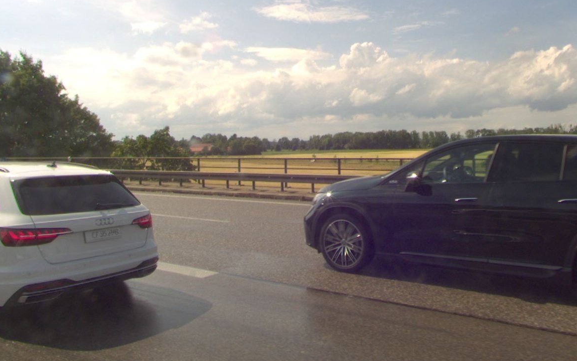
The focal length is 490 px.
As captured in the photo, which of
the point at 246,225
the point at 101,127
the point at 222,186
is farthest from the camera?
the point at 101,127

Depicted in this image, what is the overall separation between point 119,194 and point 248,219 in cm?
647

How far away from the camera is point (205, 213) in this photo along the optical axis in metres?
12.4

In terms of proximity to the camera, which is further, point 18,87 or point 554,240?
point 18,87

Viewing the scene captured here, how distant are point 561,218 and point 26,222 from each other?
496 cm

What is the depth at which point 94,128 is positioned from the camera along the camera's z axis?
40.9 meters

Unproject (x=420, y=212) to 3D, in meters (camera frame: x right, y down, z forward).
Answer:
(1.51, 0.35, 5.54)

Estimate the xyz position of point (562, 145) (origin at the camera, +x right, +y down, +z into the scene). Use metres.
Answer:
(2.85, -0.35, 4.93)

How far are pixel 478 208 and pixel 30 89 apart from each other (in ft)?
123

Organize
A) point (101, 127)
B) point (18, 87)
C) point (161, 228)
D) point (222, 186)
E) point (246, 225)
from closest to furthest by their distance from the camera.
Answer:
point (161, 228) < point (246, 225) < point (222, 186) < point (18, 87) < point (101, 127)

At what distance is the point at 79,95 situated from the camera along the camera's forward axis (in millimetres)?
41635

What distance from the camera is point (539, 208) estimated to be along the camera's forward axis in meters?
4.84

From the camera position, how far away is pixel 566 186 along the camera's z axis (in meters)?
4.83

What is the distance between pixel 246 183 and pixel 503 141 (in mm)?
15264

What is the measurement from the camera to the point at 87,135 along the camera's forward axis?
40.3 m

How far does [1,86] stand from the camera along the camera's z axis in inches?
1428

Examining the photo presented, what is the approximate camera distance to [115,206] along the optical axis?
16.1ft

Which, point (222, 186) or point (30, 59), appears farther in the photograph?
point (30, 59)

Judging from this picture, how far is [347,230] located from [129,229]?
2585 millimetres

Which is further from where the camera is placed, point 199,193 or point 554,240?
point 199,193

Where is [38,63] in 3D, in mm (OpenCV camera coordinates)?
(-19339, -8712, 38115)

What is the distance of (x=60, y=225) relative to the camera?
4365mm

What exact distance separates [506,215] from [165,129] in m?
36.2
